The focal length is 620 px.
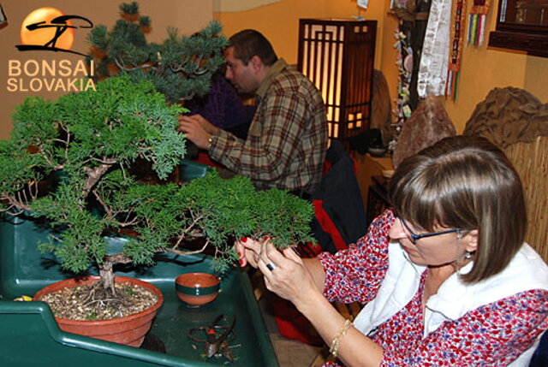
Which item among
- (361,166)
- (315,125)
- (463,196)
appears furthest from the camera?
(361,166)

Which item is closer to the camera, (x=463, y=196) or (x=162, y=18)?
(x=463, y=196)

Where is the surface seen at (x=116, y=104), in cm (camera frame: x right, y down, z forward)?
(-31, -16, 123)

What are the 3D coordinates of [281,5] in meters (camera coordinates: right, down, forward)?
(0.06, -1.51, 5.31)

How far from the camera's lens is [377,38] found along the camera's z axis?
219 inches

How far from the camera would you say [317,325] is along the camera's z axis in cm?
146

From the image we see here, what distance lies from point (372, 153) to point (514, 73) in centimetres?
222

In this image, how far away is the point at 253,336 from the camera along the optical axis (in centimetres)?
153

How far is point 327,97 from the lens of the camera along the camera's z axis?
4.98m

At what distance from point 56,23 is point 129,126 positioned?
11.2 ft

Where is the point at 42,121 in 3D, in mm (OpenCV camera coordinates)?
(-461, -124, 1243)

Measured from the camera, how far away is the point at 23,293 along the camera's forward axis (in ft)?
5.78

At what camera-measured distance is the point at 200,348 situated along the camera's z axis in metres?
1.51

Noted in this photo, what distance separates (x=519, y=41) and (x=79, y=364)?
76.9 inches

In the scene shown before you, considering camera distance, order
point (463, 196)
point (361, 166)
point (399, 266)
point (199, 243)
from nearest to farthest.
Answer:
point (463, 196) → point (399, 266) → point (199, 243) → point (361, 166)

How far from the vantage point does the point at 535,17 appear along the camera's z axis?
2270mm

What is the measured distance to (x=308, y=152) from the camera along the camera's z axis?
3.25m

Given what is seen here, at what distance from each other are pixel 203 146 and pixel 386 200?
119 centimetres

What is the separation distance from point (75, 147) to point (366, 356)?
768 mm

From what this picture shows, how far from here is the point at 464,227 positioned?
135 centimetres

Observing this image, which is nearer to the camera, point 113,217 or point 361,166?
point 113,217

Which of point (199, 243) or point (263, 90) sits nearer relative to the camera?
point (199, 243)

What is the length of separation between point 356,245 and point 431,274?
0.83 feet
